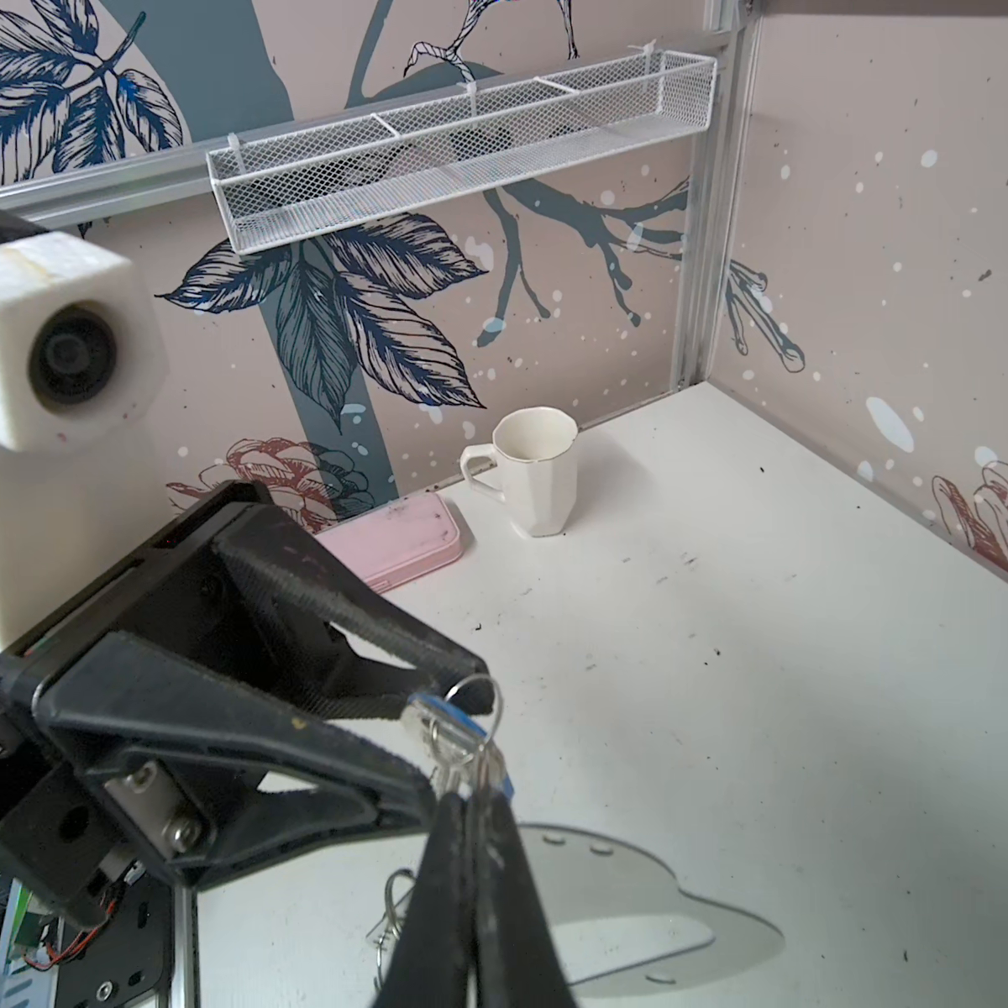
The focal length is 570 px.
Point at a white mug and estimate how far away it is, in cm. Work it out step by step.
Location: (540, 516)
Endpoints: (501, 502), (575, 422)
Span in the image = √((575 - 501)² + (502 - 422)²) = 109 px
Physical span ≈ 10.8 cm
Distance from the camera = focal length · physical span / span in the image = 570 · 10.8 / 109 = 56.5 cm
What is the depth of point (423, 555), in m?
0.585
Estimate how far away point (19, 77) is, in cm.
42.1
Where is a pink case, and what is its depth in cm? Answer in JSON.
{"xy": [401, 540], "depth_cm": 60.0}
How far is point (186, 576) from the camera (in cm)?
14.7
